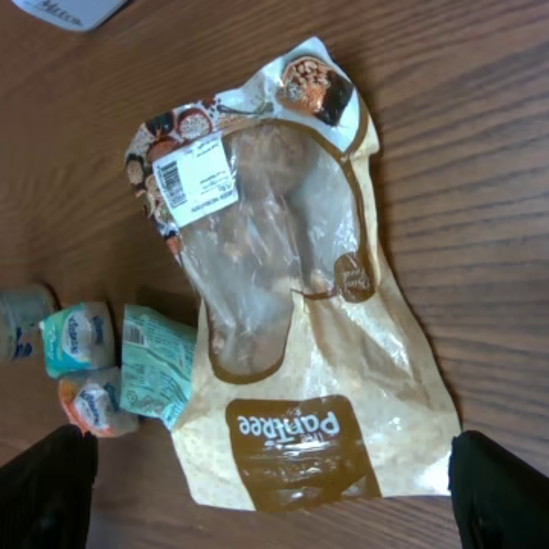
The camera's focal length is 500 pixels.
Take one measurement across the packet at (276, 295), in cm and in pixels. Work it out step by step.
Actual span ≈ 21.5 cm
Opposite edges: (219, 95), (336, 501)
Apparent span = √((336 - 219)² + (501 - 95)²) = 423 px
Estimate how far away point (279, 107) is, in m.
0.240
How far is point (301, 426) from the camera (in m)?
0.231
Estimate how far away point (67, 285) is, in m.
0.444
